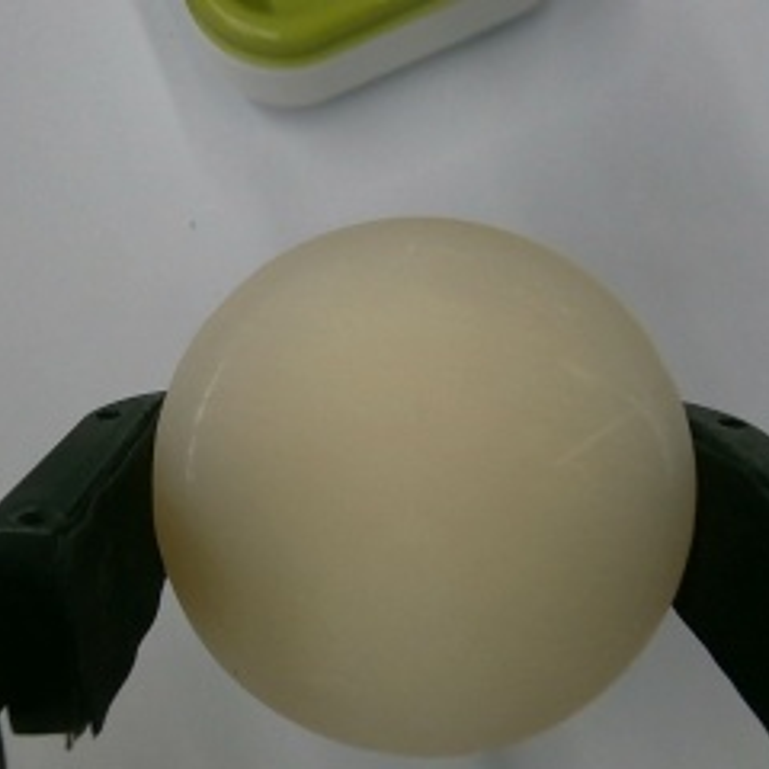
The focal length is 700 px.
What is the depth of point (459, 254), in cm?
7.7
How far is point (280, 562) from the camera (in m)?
0.077
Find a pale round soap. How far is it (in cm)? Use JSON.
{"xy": [427, 450], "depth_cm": 7.4}
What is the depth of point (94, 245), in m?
0.180
